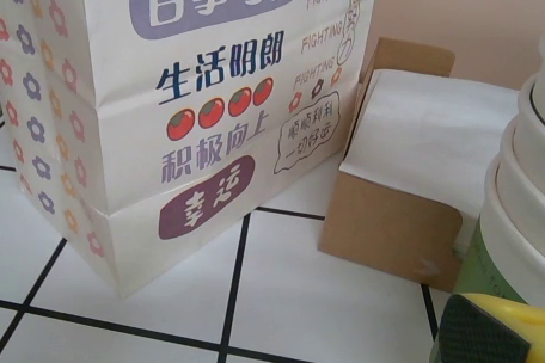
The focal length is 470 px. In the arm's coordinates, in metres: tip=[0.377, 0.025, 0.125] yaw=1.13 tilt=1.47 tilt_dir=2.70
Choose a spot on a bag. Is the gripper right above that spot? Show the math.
Bag: pixel (184, 32)
Going straight down, the gripper lands: below the image
Offset right in the image ≈ -0.012 m
Offset up in the image ≈ 0.116 m
Image right, in the arm's axes = (cos(yaw), sin(yaw)) = (cos(1.13), sin(1.13)) = (0.427, 0.904)
Image up, in the arm's axes = (-sin(yaw), cos(yaw)) = (-0.904, 0.427)
Move = offset right × image right + offset up × image up = -0.012 × (0.427, 0.904) + 0.116 × (-0.904, 0.427) = (-0.110, 0.039) m
Target = tip + move = (0.377, 0.025) + (-0.110, 0.039) = (0.267, 0.064) m
Length of the move = √((-0.110)² + 0.039²) = 0.117 m
Lined up (within 0.02 m)? 0.117 ≥ 0.02, so no
